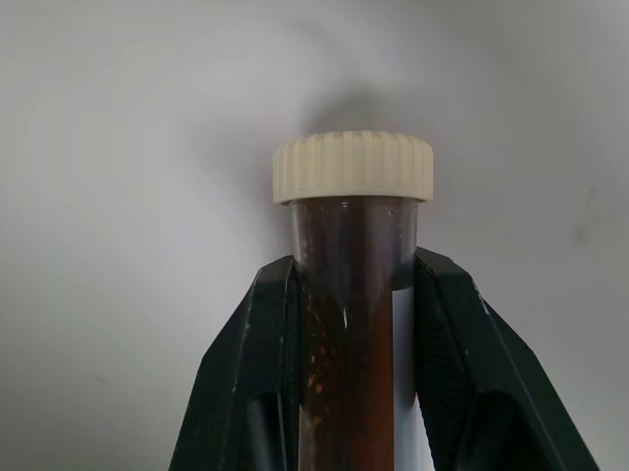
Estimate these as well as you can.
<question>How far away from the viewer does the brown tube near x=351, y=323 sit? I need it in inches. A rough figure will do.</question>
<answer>The brown tube near x=351, y=323 sits about 3 inches away.</answer>
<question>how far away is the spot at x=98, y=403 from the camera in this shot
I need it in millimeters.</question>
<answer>The depth is 98 millimeters.</answer>
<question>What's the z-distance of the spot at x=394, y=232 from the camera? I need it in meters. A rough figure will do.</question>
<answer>It's about 0.08 meters away.</answer>
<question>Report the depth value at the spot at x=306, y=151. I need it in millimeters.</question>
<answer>Its depth is about 77 millimeters.</answer>
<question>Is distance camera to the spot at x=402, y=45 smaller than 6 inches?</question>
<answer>Yes.</answer>
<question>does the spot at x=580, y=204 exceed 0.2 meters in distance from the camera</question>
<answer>No.</answer>
